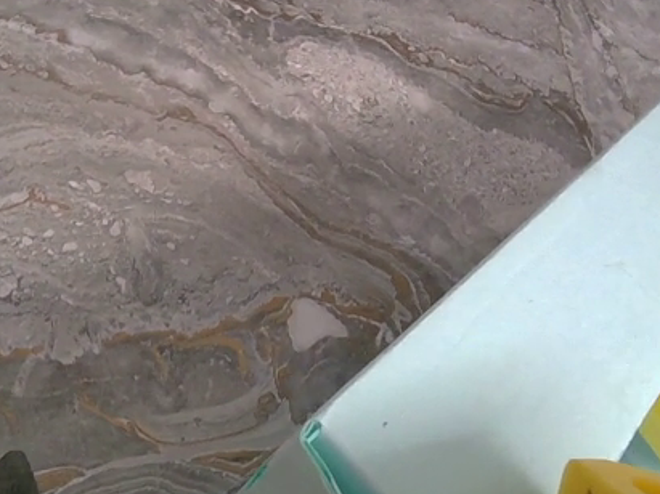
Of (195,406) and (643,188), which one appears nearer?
(643,188)

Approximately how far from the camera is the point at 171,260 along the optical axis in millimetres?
202

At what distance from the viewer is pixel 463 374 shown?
10.4cm

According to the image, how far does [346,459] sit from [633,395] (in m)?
0.058

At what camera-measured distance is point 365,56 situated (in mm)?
287

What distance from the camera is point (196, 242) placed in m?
0.209

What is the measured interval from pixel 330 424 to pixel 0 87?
0.176 metres

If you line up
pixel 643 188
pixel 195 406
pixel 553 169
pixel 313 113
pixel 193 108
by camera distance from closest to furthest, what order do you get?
pixel 643 188
pixel 195 406
pixel 193 108
pixel 313 113
pixel 553 169

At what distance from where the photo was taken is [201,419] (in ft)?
0.600

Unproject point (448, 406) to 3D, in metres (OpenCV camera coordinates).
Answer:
(0.018, 0.025, 0.100)

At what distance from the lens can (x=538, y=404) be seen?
107 mm

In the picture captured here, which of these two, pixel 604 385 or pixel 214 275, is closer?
pixel 604 385

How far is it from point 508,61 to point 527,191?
81 millimetres

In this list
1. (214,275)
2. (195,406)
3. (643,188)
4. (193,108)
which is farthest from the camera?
(193,108)

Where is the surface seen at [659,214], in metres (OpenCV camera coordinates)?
(0.073, -0.007, 0.145)

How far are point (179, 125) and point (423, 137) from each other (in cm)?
10.8

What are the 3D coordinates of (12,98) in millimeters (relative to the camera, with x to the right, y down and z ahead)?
(-106, -50, 203)

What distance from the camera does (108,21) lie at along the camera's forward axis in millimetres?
235

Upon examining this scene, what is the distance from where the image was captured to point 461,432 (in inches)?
3.88

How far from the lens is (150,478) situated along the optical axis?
0.169 meters

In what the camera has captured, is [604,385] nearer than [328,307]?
Yes

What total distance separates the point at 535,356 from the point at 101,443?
11.9 cm

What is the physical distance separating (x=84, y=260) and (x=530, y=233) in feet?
0.428
